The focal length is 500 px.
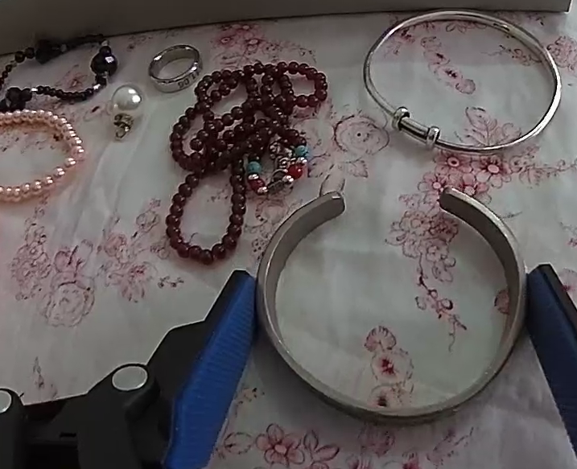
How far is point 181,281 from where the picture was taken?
13.8 centimetres

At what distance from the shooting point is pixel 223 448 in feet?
0.375

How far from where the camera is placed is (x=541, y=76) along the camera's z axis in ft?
0.494

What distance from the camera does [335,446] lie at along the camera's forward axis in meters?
0.110

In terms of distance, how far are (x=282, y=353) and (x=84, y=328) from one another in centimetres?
6.2

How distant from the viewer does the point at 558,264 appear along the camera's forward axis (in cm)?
11.8

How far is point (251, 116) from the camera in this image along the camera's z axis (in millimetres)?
161

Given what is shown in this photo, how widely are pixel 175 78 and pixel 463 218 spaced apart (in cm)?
11.5

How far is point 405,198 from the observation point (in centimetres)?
13.8

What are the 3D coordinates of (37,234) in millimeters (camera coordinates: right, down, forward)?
(-88, 3, 157)

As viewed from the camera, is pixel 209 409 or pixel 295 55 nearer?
pixel 209 409

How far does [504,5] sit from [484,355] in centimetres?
13.5

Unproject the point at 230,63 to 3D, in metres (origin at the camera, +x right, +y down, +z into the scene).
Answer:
(-0.024, -0.064, 0.180)

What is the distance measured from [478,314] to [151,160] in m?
0.113

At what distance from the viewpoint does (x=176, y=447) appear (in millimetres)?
74

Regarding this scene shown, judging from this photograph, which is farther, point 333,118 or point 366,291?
point 333,118

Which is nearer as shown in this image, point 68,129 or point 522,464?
point 522,464

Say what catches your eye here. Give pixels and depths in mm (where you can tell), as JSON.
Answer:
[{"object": "thin silver bangle", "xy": [463, 80]}, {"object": "pearl charm", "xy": [125, 104], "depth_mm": 168}, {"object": "silver ring", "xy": [175, 67]}, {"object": "dark red bead strand", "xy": [242, 144]}, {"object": "wide open silver cuff", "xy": [387, 313], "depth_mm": 123}]
